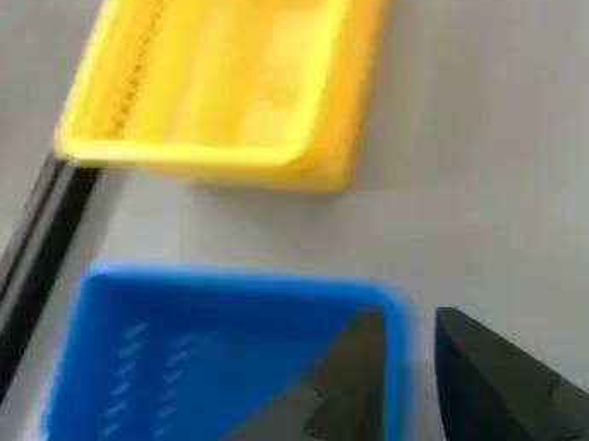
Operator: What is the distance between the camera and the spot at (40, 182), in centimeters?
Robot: It's roughly 33cm from the lens.
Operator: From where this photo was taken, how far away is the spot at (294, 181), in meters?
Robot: Approximately 0.23m.
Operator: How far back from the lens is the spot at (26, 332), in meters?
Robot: The camera is 0.30m from the spot at (26, 332).
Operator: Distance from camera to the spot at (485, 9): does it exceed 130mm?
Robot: yes
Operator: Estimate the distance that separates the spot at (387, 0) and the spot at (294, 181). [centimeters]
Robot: Straight line: 11cm.
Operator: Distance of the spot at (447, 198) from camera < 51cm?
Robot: yes
